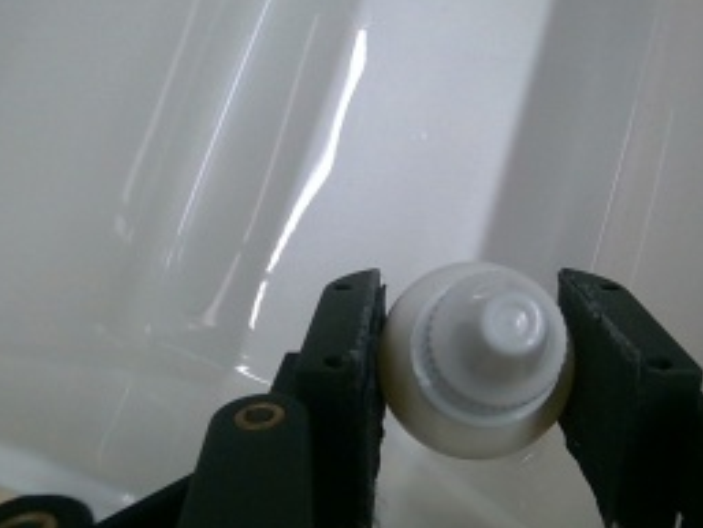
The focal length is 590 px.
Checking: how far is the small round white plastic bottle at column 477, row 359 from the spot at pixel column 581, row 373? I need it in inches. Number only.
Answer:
0.8
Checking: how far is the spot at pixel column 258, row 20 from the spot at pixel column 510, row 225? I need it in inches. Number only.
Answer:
5.2
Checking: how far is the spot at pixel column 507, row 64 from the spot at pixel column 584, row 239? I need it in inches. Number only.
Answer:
3.0
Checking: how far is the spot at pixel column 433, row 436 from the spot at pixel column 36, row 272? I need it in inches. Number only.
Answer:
8.3
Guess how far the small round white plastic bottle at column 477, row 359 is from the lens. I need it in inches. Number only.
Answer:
3.0
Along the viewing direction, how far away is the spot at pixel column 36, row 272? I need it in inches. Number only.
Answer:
9.7
